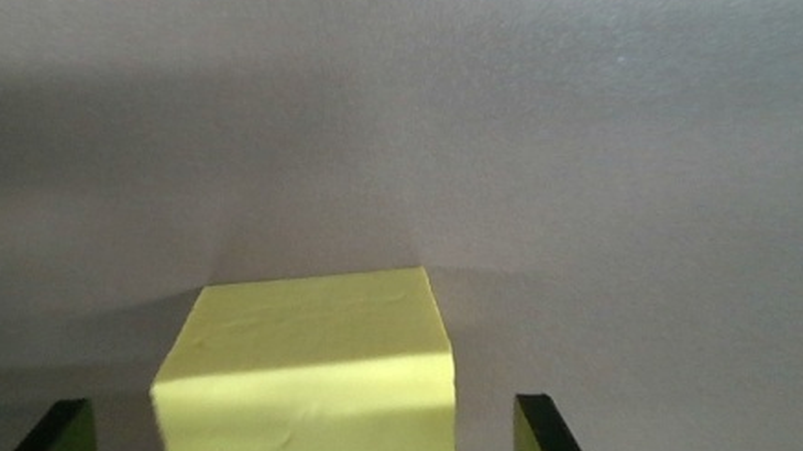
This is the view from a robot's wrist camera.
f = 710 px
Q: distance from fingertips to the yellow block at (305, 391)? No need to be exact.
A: approximately 3 centimeters
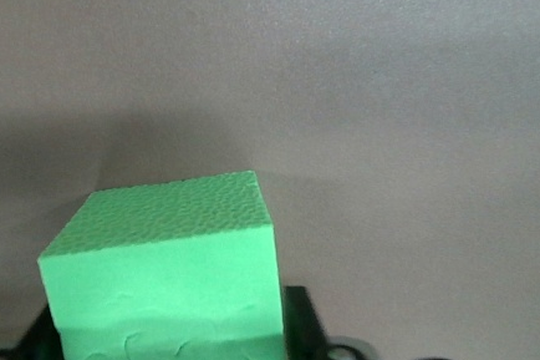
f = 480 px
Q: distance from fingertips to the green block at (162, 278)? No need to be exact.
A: approximately 5 centimeters
